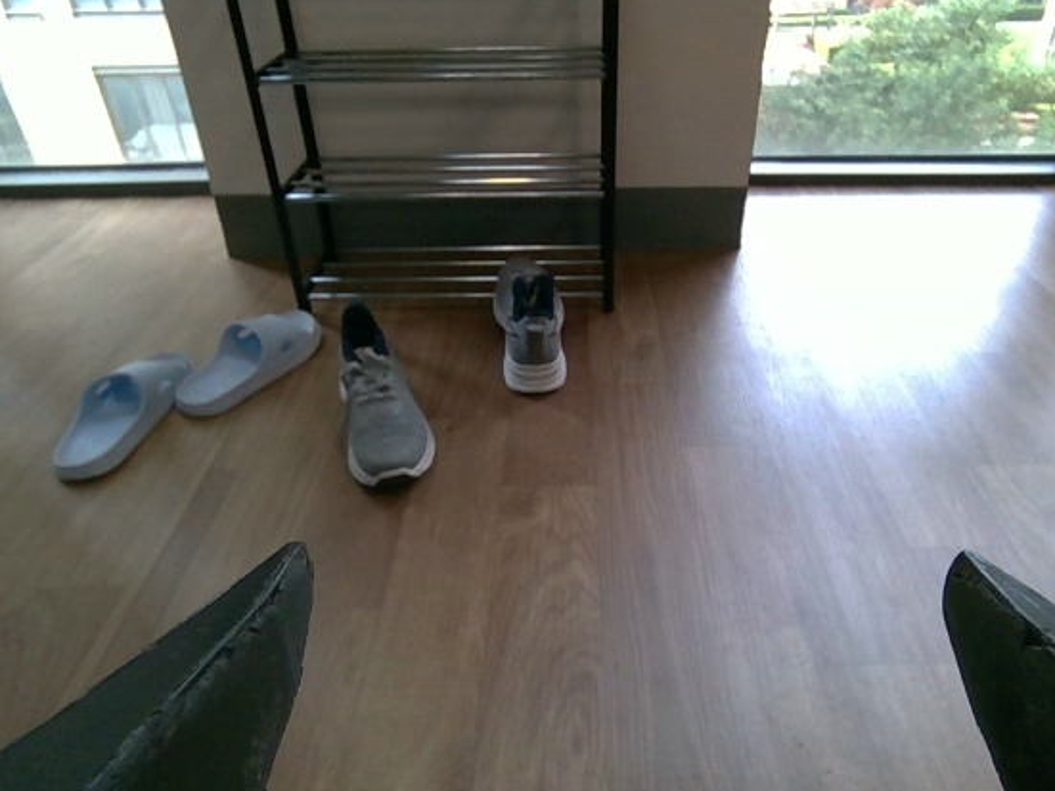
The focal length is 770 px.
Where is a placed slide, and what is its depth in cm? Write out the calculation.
Pixel: (263, 347)
Edge pixels: (176, 401), (310, 316)
Apparent size = sqrt((310 - 176)**2 + (401 - 316)**2) = 159 px
Physical size ~ 23.3 cm
Depth = focal length * physical size / apparent size = 770 * 23.3 / 159 = 112.8 cm
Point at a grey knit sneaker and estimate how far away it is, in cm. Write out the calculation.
Pixel: (531, 315)
Edge pixels: (504, 329), (564, 319)
Apparent size = sqrt((564 - 504)**2 + (329 - 319)**2) = 61 px
Physical size ~ 8.7 cm
Depth = focal length * physical size / apparent size = 770 * 8.7 / 61 = 109.8 cm
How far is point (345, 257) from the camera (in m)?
1.48
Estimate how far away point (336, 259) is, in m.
1.48
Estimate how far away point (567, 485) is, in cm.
90.9
